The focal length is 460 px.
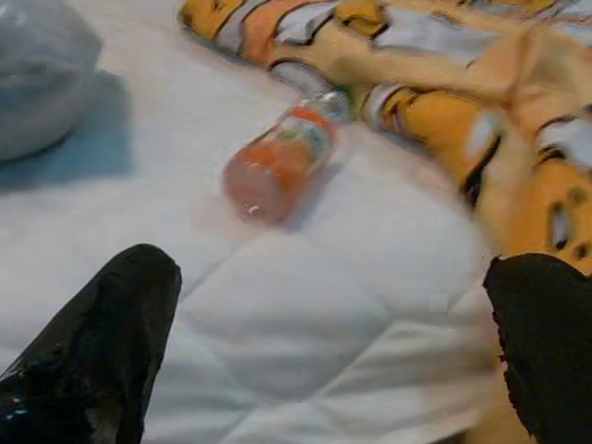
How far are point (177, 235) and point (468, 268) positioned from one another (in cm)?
21.1

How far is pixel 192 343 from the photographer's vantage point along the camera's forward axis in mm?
311

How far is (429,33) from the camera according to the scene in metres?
0.450

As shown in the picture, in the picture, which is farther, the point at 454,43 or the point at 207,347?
the point at 454,43

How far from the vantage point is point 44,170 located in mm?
434

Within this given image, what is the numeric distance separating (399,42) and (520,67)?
0.108 metres

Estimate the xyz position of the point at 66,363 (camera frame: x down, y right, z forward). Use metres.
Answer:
(0.018, -0.030, 0.061)

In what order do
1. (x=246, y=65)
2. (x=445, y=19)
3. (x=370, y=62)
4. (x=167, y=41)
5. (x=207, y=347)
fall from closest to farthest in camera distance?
(x=207, y=347) → (x=370, y=62) → (x=445, y=19) → (x=246, y=65) → (x=167, y=41)

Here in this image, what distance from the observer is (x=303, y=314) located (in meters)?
0.313

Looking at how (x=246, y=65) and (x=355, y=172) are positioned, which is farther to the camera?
(x=246, y=65)

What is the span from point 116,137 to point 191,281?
8.63 inches

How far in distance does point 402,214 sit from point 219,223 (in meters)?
0.138

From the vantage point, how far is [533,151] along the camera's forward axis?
0.325 meters

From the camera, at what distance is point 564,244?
277mm

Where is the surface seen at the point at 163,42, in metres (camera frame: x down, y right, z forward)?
(-0.263, -0.196, 0.705)

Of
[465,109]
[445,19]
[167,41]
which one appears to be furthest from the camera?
[167,41]

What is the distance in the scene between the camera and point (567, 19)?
24.32 inches

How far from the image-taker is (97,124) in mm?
497

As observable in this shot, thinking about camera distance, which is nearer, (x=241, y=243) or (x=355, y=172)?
(x=241, y=243)

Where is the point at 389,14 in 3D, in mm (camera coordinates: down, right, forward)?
(-202, 91, 466)

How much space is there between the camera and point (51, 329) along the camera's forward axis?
0.067 m

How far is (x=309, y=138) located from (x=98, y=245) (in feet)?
0.581

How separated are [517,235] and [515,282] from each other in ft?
0.768
